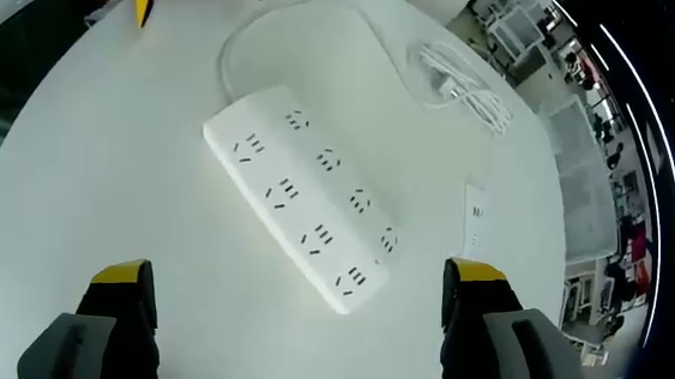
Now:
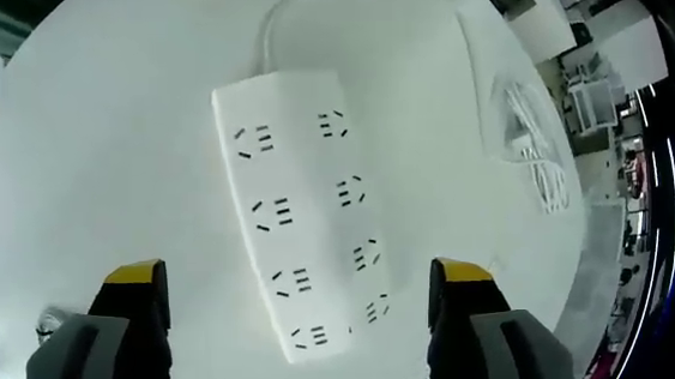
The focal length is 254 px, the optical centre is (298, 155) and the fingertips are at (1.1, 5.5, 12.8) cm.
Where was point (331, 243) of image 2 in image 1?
[331, 199]
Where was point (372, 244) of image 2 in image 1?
[360, 192]
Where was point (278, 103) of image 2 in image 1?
[254, 117]
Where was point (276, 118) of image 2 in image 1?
[257, 127]
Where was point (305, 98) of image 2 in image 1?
[271, 108]
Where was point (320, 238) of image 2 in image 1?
[322, 198]
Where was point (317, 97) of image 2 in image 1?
[279, 105]
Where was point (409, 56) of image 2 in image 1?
[332, 56]
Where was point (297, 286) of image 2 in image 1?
[322, 240]
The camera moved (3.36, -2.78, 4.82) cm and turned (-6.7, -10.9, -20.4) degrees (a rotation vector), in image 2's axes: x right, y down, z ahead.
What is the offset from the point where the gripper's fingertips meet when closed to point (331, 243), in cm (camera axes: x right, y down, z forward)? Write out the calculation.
Same point in image 1: (331, 199)
Lens distortion: small
Without the rotation = (331, 199) rotated by (6.7, 10.9, 20.4) degrees = (367, 188)
Disparity in y = 188 - 243 = -55 px
Pixels from centre = 188 - 155 = 33 px
Depth = (focal length · move down - pixels from centre · move ahead) / disparity = (254 · (-2.78) - 33 · 4.82) / (-55) = (-706.12 - 159.06) / (-55) = -865.18 / (-55) = 15.7 cm
Right of the camera ≈ 2.1 cm
Down from the camera ≈ 5.7 cm
From the fingertips = (right, down, depth) - fingertips = (2.1, 5.7, 15.7) - (1.1, 5.5, 12.8) = (1.0, 0.2, 2.9) cm
Would closing now pinch that exact spot? no
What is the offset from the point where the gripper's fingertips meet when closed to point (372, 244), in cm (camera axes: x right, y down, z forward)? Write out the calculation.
Same point in image 1: (360, 192)
Lens distortion: too large to triangulate
Depth ≈ 16.1 cm
Right of the camera ≈ 5.0 cm
Down from the camera ≈ 6.1 cm
From the fingertips = (right, down, depth) - fingertips = (5.0, 6.1, 16.1) - (1.1, 5.5, 12.8) = (3.9, 0.6, 3.3) cm
Would closing now pinch that exact spot? no
